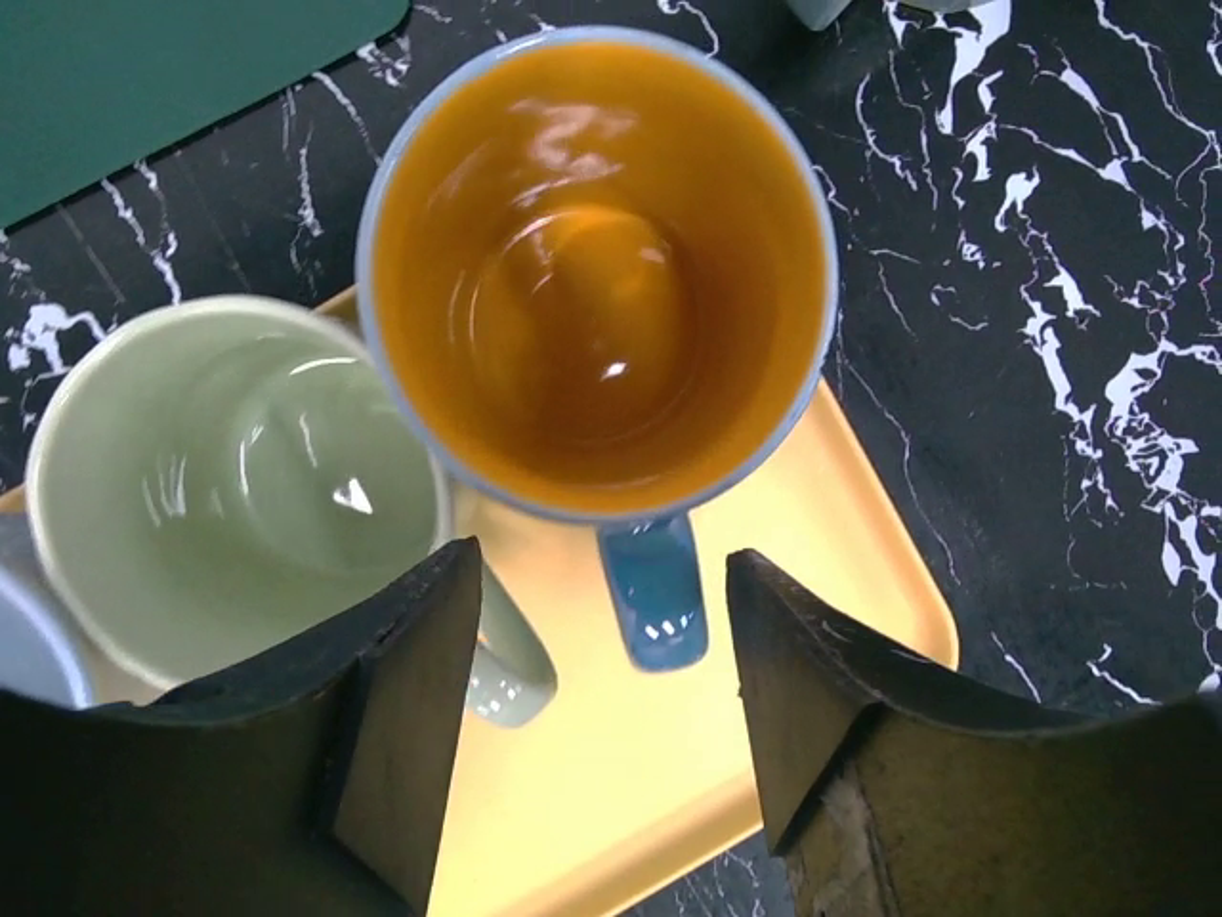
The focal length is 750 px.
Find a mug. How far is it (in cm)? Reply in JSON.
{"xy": [596, 243], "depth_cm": 23.1}
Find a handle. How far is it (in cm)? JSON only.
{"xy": [652, 568], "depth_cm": 14.7}
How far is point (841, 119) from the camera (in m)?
0.244
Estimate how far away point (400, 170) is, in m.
0.124
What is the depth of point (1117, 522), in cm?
26.4
